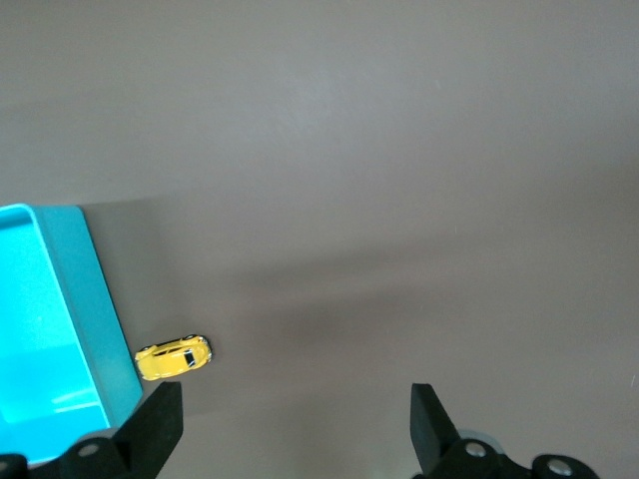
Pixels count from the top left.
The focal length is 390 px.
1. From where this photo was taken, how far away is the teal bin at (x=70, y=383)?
roughly 23.1 in
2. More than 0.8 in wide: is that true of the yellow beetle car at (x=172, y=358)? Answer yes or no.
yes
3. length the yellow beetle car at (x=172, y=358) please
roughly 4.4 in
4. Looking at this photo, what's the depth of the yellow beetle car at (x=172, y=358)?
roughly 21.6 in
